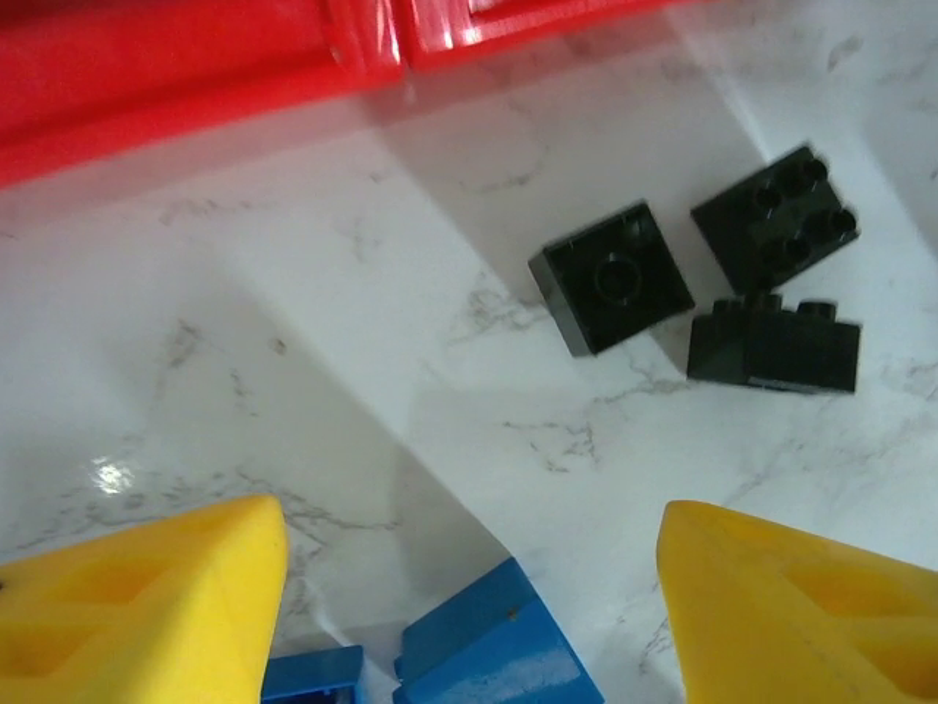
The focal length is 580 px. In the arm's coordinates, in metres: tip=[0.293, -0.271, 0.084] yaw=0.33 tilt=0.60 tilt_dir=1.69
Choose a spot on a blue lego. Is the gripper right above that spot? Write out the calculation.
Blue lego: pixel (493, 646)
Spot straight below the gripper: (438, 468)
Error right in the image: about 0.011 m
Error up in the image: about -0.038 m
Image right, in the arm's axes = (cos(yaw), sin(yaw)) = (cos(0.33), sin(0.33)) = (0.946, 0.324)
Image up, in the arm's axes = (-sin(yaw), cos(yaw)) = (-0.324, 0.946)
Move = error right * image right + error up * image up = 0.011 * (0.946, 0.324) + (-0.038) * (-0.324, 0.946) = (0.023, -0.032) m
New position = tip + move = (0.293, -0.271) + (0.023, -0.032) = (0.316, -0.303) m
Distance to move = sqrt(0.023^2 + (-0.032)^2) = 0.039 m
Lined up (within 0.02 m)? 0.039 >= 0.02, so no
